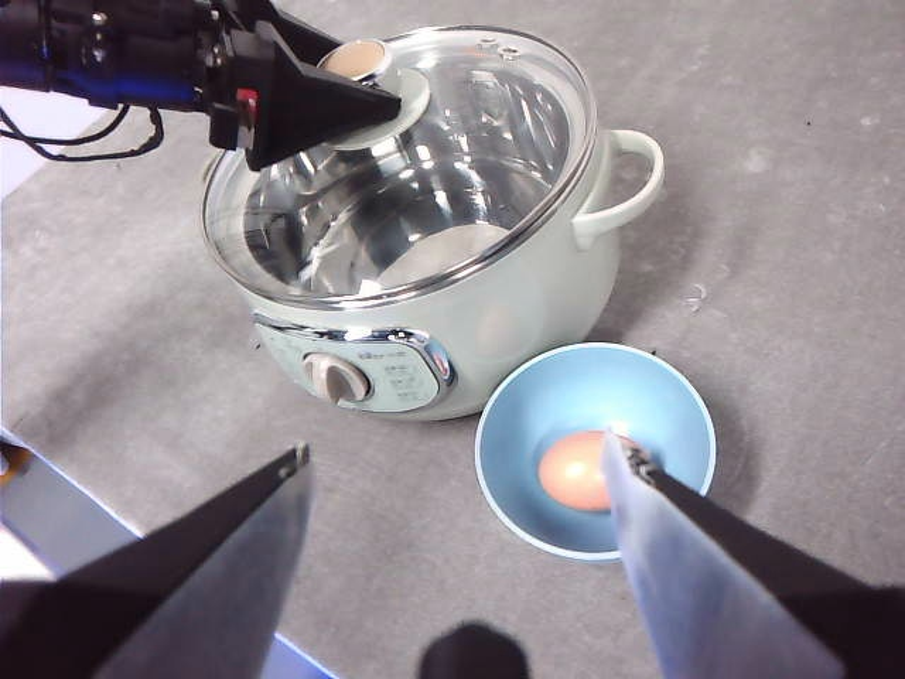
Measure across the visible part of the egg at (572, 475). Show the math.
Actual span ≈ 3.9 cm
Opposite edges: (569, 434), (575, 508)
Apparent span = √((575 - 569)² + (508 - 434)²) = 74 px
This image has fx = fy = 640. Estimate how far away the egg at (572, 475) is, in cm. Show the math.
Distance from the camera = focal length · actual span / apparent span = 640 · 3.9 / 74 = 33.7 cm
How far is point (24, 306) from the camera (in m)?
0.607
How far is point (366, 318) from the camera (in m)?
0.319
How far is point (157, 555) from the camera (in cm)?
8.4
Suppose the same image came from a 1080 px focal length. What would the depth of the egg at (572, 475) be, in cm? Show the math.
Distance from the camera = focal length · actual span / apparent span = 1080 · 3.9 / 74 = 56.9 cm
